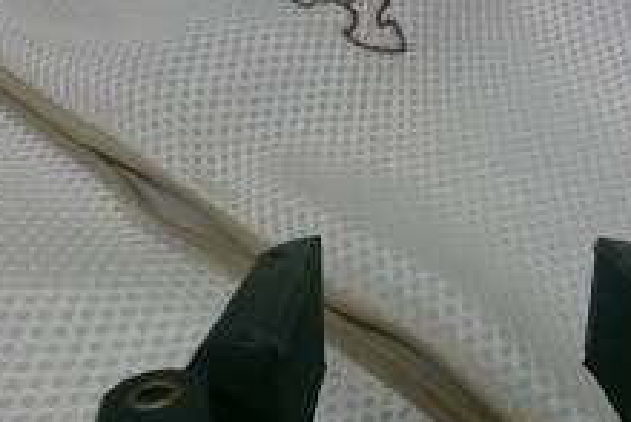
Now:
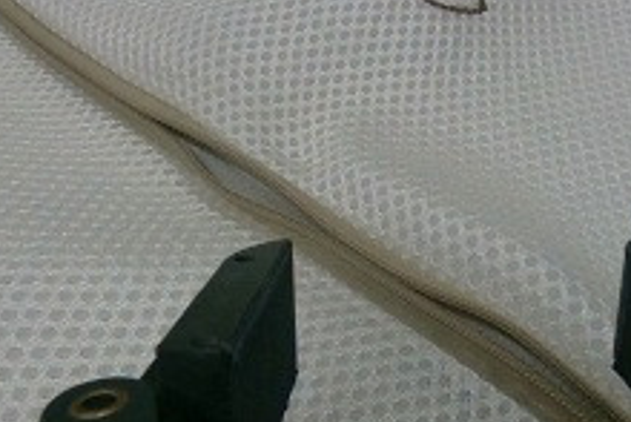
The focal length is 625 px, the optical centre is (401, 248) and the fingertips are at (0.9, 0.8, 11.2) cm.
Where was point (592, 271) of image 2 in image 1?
[488, 288]
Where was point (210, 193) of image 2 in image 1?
[145, 219]
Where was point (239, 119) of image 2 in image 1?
[173, 149]
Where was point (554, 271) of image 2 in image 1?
[453, 289]
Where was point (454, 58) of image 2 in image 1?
[376, 94]
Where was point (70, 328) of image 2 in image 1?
[6, 345]
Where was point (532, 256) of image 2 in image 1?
[433, 276]
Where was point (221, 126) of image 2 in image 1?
[156, 156]
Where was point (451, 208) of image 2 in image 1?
[364, 233]
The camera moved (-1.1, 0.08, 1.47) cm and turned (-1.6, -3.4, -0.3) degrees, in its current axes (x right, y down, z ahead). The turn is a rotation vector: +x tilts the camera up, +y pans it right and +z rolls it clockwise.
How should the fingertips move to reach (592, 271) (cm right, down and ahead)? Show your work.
In image 1: (488, 288)
Lens distortion: small
Corrected for the turn = (488, 288) rotated by (1.6, 3.4, 0.3) degrees = (526, 271)
Shift in x = 526 − 592 = -66 px
Pixels from centre = 526 − 401 = 125 px
Depth = (focal length × move right − pixels from centre × move ahead) / shift = (625 × (-1.1) − 125 × 1.47) / (-66) = (-687.5 − 183.75) / (-66) = -871.25 / (-66) = 13.2 cm
Right of the camera = (x − centre x) × depth / focal length = (592 − 401) × 13.2 / 625 = 4.0 cm
Down from the camera = (y − centre y) × depth / focal length = (271 − 248) × 13.2 / 625 = 0.5 cm
From the fingertips = (right, down, depth) − fingertips = (4.0, 0.5, 13.2) − (0.9, 0.8, 11.2) = (3.1, -0.3, 2.0) cm
Is that point where the fingertips would close? no
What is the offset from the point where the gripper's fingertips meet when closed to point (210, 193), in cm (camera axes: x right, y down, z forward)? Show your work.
In image 1: (145, 219)
Lens distortion: small
Corrected for the turn = (145, 219) rotated by (1.6, 3.4, 0.3) degrees = (187, 201)
Shift in x = 187 − 210 = -23 px
Pixels from centre = 187 − 401 = -214 px
Depth = (focal length × move right − pixels from centre × move ahead) / shift = (625 × (-1.1) − (-214) × 1.47) / (-23) = (-687.5 − (-314.58)) / (-23) = -372.92 / (-23) = 16.2 cm
Right of the camera = (x − centre x) × depth / focal length = (210 − 401) × 16.2 / 625 = -5.0 cm
Down from the camera = (y − centre y) × depth / focal length = (193 − 248) × 16.2 / 625 = -1.4 cm
From the fingertips = (right, down, depth) − fingertips = (-5.0, -1.4, 16.2) − (0.9, 0.8, 11.2) = (-5.9, -2.2, 5.0) cm
Is that point where the fingertips would close? no
